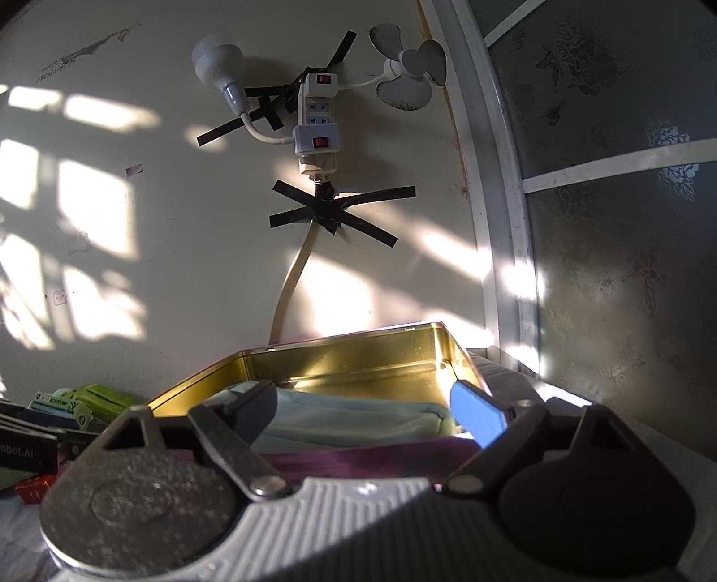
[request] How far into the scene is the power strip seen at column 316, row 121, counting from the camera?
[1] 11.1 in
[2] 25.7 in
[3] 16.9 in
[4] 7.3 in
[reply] [3]
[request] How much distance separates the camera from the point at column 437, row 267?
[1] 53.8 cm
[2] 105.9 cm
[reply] [1]
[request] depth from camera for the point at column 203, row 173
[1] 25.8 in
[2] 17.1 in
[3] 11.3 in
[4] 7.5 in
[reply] [2]
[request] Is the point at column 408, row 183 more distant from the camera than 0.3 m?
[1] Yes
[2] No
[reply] [1]
